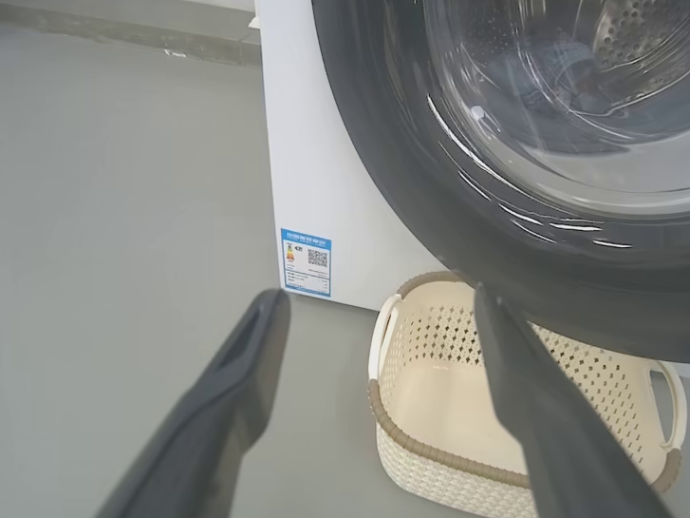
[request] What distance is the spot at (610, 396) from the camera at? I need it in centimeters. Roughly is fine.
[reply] Depth: 50 cm.
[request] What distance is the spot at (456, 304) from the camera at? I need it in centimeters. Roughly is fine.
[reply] Depth: 53 cm.
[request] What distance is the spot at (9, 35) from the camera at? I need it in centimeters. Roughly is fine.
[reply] Depth: 118 cm.
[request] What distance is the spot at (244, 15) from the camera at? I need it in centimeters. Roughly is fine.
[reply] Depth: 109 cm.
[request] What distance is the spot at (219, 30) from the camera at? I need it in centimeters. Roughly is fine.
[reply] Depth: 104 cm.
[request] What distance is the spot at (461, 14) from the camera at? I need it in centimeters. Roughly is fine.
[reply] Depth: 36 cm.
